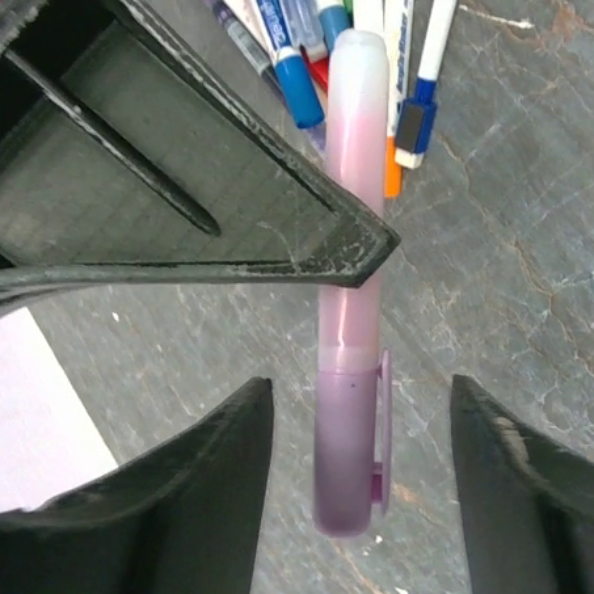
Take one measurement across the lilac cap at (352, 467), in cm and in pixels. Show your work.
Real size ~ 3.7 cm
Opposite edges: (351, 536), (354, 374)
Size in pixels = sqrt((354 - 351)**2 + (536 - 374)**2) = 162 px
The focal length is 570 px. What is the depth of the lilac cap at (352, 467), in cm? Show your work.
Distance = focal length * real size / size in pixels = 570 * 3.7 / 162 = 13.0 cm
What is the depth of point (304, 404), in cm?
39.6
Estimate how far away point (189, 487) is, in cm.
7.9
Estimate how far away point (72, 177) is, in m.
0.116
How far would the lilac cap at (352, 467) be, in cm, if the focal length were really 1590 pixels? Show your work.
Distance = focal length * real size / size in pixels = 1590 * 3.7 / 162 = 36.3 cm
